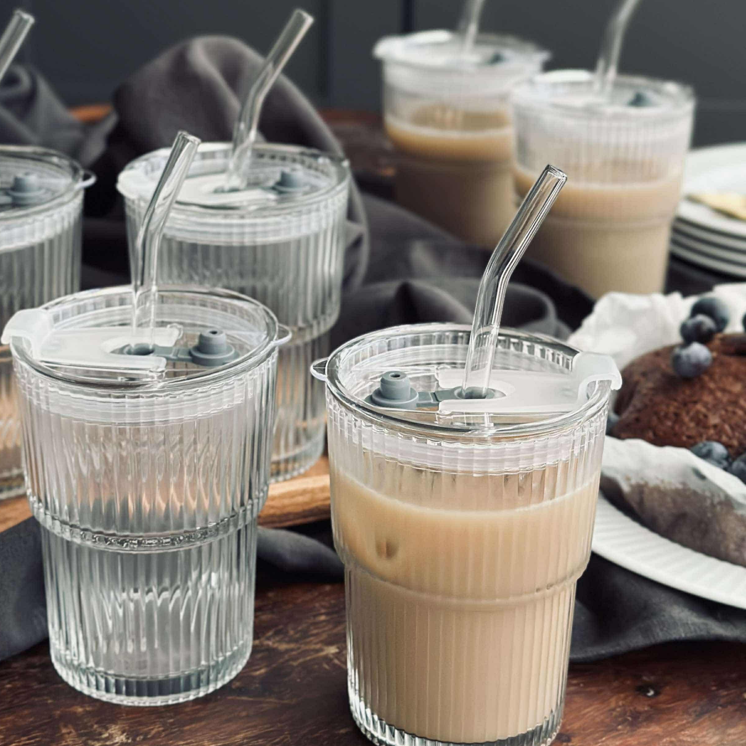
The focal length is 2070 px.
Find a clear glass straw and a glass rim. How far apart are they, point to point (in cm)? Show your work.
Clear glass straw: at (501, 279), depth ≈ 66.6 cm
Glass rim: at (454, 431), depth ≈ 62.6 cm
Offset across the image ≈ 4.8 cm
Depth offset = 66.6 - 62.6 = 4.0 cm
Total distance = sqrt(offset across the image^2 + depth offset^2) = sqrt(4.8^2 + 4.0^2) = 6.2 cm
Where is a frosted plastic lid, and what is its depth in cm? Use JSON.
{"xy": [438, 376], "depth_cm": 68.3}
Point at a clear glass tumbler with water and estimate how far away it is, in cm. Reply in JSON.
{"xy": [146, 484], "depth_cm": 67.2}
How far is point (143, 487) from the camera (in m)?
0.67
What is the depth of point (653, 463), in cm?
75.2
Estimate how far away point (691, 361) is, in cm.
81.3
